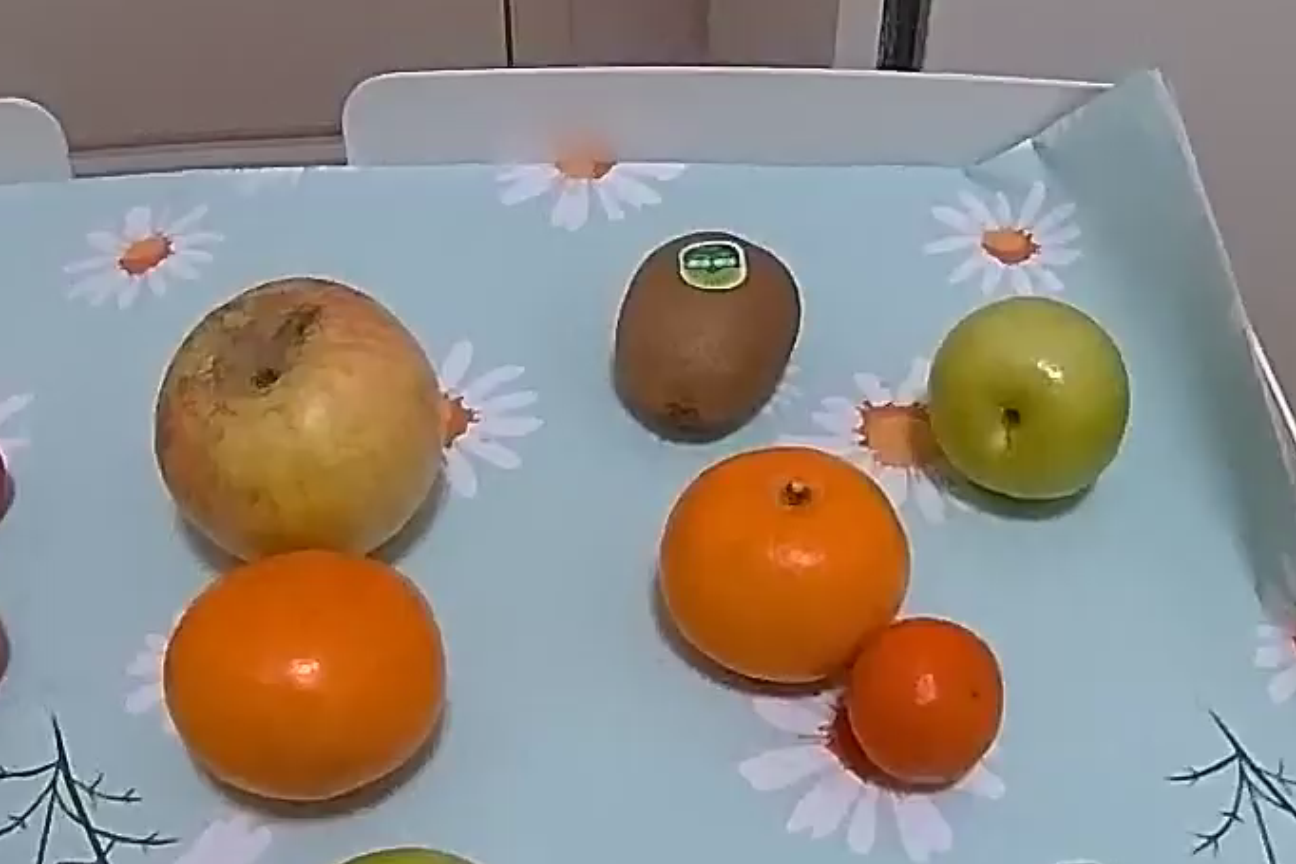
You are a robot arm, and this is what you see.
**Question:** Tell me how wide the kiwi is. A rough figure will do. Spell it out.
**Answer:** Five centimetres

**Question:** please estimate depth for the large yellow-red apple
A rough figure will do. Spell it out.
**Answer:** Thirty-two centimetres

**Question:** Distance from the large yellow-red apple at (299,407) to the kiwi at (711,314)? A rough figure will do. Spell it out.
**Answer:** Twelve centimetres

